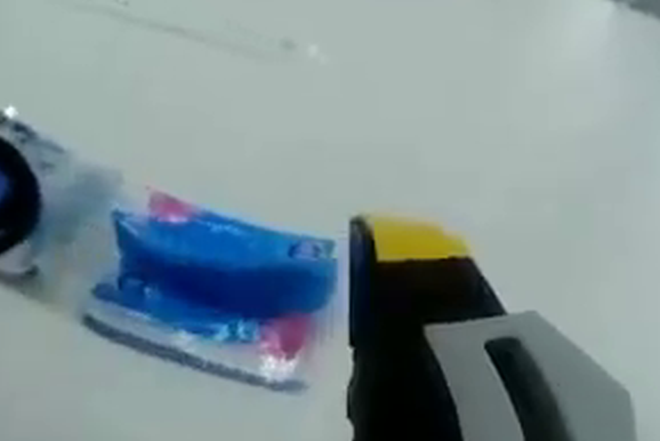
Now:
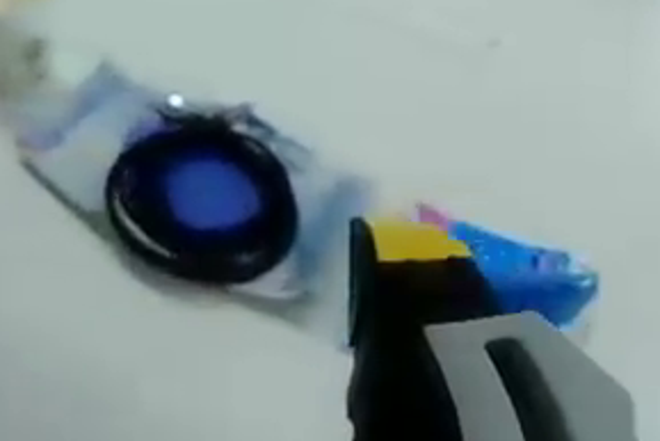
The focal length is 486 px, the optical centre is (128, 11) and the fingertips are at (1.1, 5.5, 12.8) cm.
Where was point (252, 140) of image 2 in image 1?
[7, 142]
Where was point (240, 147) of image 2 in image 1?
out of view
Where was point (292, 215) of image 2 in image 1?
[36, 204]
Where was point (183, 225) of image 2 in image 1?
out of view
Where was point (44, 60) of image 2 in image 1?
out of view
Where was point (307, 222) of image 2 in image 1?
[49, 210]
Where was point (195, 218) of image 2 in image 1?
out of view
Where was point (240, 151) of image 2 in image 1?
out of view
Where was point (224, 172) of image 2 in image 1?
out of view
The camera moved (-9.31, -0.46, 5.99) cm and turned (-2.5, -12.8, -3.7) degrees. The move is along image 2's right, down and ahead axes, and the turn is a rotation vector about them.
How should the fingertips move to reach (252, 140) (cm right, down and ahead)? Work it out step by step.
Same point in image 1: (7, 142)
Lens distortion: too large to triangulate
Estimated depth ≈ 28.5 cm
Right of the camera ≈ 7.6 cm
Down from the camera ≈ 7.9 cm
Offset = (right, down, depth) − fingertips = (7.6, 7.9, 28.5) − (1.1, 5.5, 12.8) = (6.5, 2.4, 15.7) cm
Between the fingers? no
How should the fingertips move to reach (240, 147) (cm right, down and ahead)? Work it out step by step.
Same point in image 1: out of view, so can't triangulate
Estimated depth ≈ 28.6 cm
Right of the camera ≈ 6.9 cm
Down from the camera ≈ 8.4 cm
Offset = (right, down, depth) − fingertips = (6.9, 8.4, 28.6) − (1.1, 5.5, 12.8) = (5.8, 2.9, 15.8) cm
Between the fingers? no
